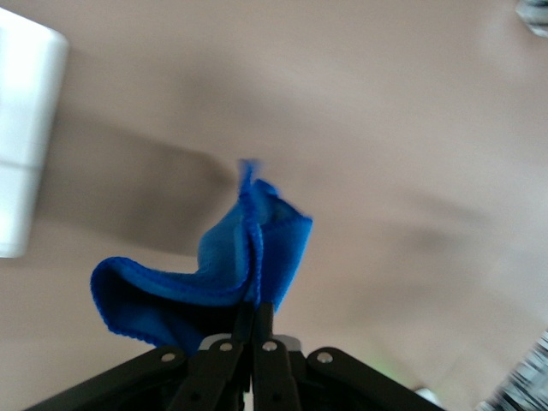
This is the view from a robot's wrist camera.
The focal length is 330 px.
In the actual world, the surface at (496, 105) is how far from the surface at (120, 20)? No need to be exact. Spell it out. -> twenty-three inches
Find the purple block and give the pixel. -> purple block not found
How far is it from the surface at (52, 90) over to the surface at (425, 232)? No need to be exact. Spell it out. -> twenty-five inches
